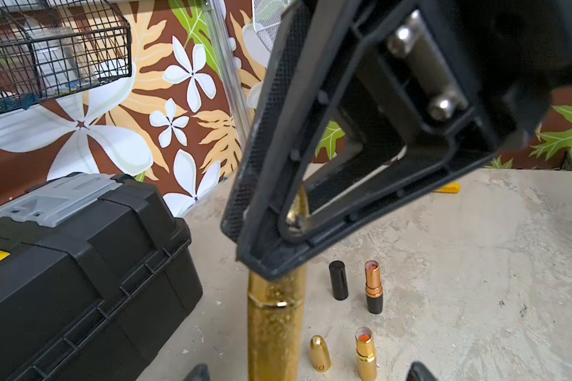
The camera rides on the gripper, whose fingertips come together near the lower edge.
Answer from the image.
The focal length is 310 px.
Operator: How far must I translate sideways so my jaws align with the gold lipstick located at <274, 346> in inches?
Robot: 0.5 inches left
